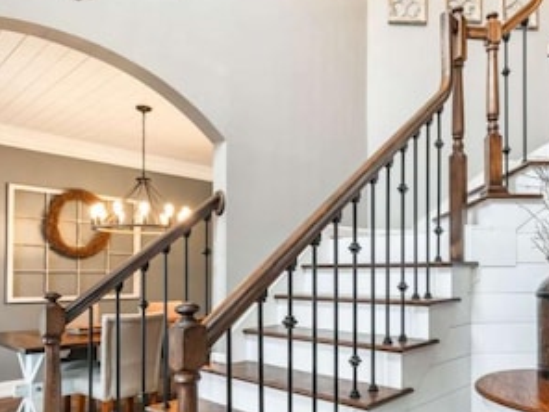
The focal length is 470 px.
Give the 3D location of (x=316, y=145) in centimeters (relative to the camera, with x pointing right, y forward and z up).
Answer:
(31, 325, 37)

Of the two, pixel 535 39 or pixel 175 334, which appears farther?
pixel 535 39

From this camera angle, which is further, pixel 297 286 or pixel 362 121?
pixel 362 121

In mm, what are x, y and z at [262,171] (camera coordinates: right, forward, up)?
(-45, 2886, 176)

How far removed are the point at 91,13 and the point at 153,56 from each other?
30 centimetres

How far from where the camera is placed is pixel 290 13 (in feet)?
10.8

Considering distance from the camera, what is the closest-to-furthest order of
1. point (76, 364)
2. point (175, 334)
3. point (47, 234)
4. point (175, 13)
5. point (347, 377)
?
point (175, 334), point (347, 377), point (175, 13), point (76, 364), point (47, 234)

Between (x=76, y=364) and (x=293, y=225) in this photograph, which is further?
(x=76, y=364)

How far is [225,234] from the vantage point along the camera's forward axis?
263 centimetres

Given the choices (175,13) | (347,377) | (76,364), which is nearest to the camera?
(347,377)

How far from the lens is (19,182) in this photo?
16.7ft

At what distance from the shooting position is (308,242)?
159cm

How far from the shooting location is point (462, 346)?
6.78 feet

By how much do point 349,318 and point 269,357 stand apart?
0.46 meters

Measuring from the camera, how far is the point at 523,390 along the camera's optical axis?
5.01 feet

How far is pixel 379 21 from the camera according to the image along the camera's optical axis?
389cm

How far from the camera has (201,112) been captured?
2689mm

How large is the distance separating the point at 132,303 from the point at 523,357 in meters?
4.65

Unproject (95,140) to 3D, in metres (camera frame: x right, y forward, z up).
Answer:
(-1.79, 5.38, 0.61)

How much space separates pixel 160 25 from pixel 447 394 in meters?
2.27

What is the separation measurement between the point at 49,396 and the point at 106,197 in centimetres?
390

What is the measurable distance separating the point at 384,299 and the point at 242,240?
929mm

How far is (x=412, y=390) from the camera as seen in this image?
5.71 ft
